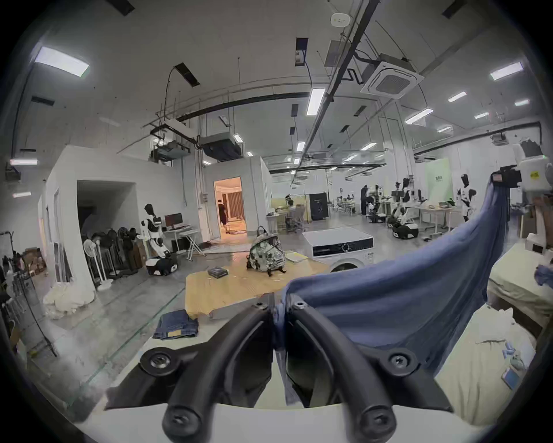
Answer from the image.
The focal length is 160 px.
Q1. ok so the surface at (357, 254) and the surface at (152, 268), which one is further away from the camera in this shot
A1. The surface at (152, 268)

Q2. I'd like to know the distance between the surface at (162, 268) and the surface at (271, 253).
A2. 10.3 feet

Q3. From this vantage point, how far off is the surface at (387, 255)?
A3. 9.2 feet

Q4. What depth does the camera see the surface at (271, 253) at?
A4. 4.0 feet

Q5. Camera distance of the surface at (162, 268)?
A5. 9.7 feet

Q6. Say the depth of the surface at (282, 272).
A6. 3.8 feet

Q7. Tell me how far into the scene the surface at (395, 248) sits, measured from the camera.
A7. 9.9 feet

